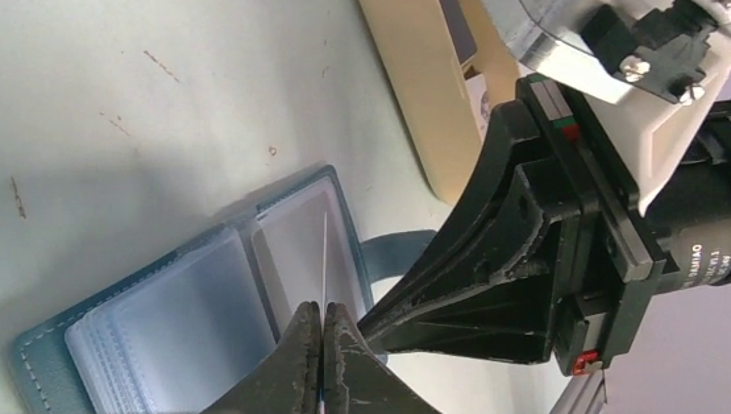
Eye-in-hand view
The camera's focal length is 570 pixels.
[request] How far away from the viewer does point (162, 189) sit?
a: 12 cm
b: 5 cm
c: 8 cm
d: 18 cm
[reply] d
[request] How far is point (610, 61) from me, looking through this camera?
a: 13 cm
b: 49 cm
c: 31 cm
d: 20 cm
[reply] a
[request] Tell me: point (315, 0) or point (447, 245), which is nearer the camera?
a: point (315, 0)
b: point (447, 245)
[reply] b
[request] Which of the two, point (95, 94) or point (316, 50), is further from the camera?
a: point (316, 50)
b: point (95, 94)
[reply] a
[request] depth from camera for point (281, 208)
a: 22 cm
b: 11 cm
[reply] a
